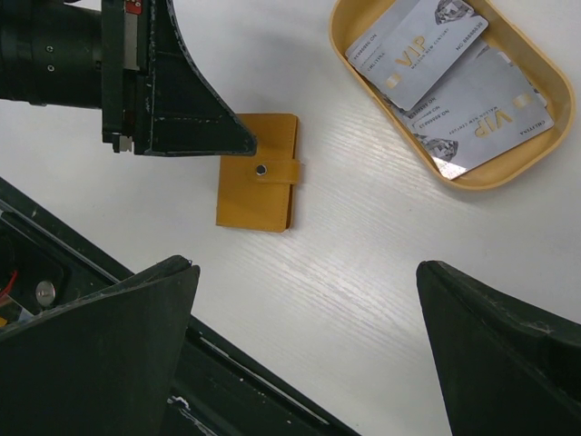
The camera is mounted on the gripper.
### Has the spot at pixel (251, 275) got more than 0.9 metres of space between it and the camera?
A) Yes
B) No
B

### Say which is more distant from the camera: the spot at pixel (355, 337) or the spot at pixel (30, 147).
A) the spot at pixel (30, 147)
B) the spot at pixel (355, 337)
A

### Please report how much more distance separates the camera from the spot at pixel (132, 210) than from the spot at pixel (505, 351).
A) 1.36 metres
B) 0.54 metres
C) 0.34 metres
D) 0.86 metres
C

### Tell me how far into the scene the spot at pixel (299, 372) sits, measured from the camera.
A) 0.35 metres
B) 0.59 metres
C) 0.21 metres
A

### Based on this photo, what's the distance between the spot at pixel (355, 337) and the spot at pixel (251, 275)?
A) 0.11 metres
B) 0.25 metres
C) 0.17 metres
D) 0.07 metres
A

